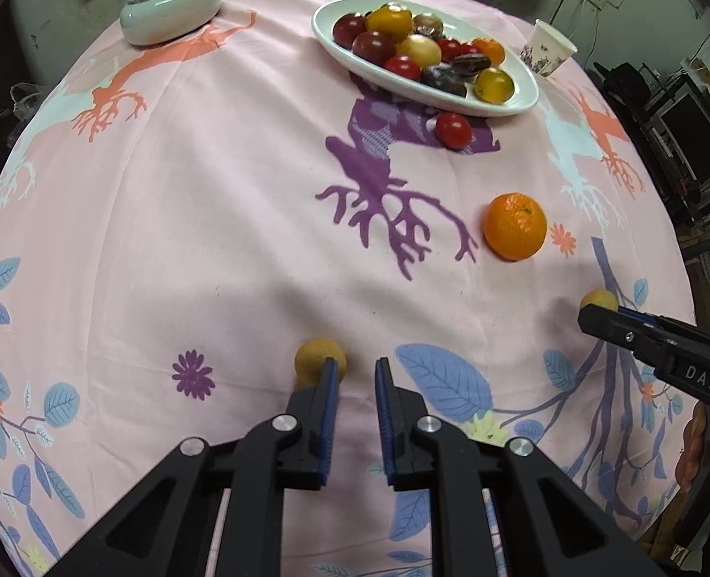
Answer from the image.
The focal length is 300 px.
### How far is the surface at x=477, y=89 located from the surface at x=341, y=186 in inches?
7.4 in

### Relative to the surface at x=161, y=356, how far back does the surface at x=341, y=186 sit in inches?
1.9 in

### What's the distance from my viewpoint to the surface at x=269, y=228 in inches?
6.8 in

### Work out how far the surface at x=477, y=89 is from the camera's viewpoint. In inches, please.
9.1 in

